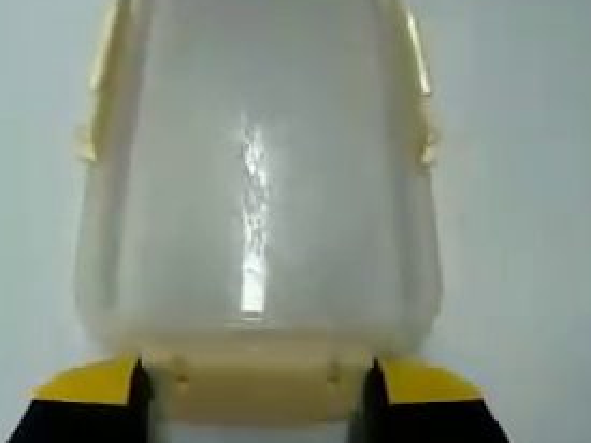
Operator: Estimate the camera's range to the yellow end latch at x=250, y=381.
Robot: approximately 4.6 in
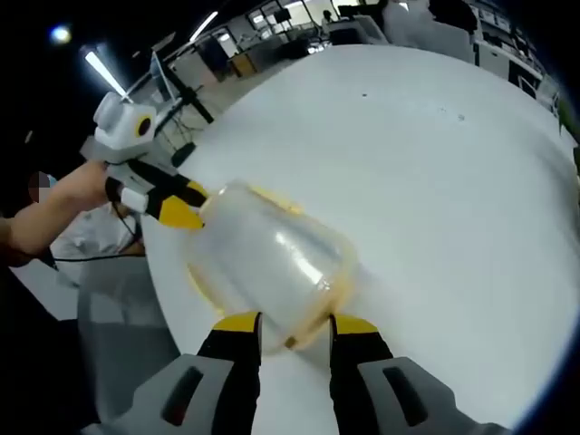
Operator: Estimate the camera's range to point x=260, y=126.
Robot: approximately 16.2 in
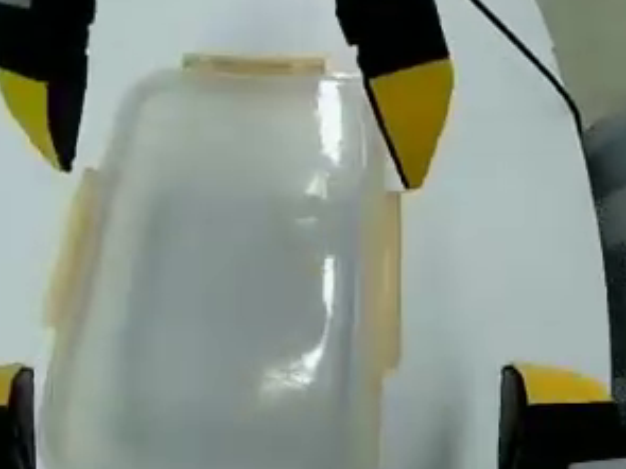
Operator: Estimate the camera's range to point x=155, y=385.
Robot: approximately 7.9 in
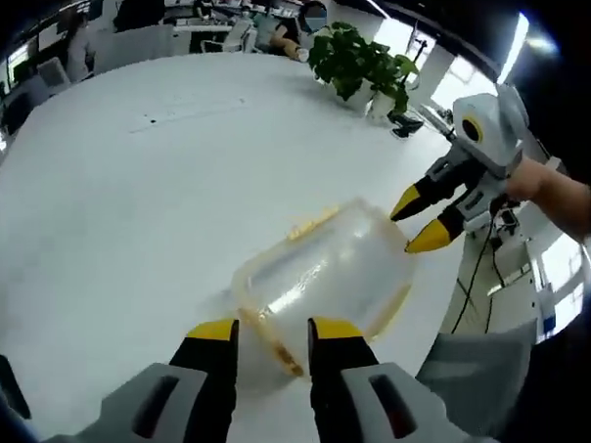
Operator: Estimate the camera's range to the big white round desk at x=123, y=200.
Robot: approximately 7.8 in
